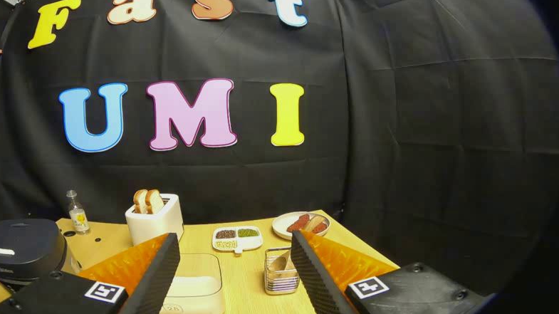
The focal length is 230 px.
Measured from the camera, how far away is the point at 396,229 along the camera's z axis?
3.190 ft

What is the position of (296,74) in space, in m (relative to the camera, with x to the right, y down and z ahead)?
(0.096, -0.446, 1.038)

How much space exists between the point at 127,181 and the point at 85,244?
0.358 meters

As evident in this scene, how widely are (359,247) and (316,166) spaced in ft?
1.835

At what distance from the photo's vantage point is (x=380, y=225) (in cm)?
104.2

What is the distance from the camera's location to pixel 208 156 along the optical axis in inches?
35.02

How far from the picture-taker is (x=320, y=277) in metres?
0.094

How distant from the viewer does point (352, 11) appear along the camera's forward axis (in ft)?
3.704

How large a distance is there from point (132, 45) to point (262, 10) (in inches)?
26.75

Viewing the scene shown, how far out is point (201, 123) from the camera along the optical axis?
2.830 feet

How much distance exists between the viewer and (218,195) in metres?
0.924

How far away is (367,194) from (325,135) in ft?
1.349

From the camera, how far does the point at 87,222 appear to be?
572 millimetres

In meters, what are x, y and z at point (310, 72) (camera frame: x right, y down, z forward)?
(0.169, -0.469, 1.072)

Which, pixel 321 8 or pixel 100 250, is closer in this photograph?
pixel 100 250

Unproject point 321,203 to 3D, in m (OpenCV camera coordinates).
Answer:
(0.224, 0.272, 1.153)

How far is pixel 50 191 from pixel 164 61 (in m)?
0.863

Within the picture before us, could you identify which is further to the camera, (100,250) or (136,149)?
(136,149)

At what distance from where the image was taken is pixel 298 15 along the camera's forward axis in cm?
104.2

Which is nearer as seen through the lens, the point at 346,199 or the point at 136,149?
the point at 136,149

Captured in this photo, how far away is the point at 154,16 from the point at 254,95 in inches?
24.62
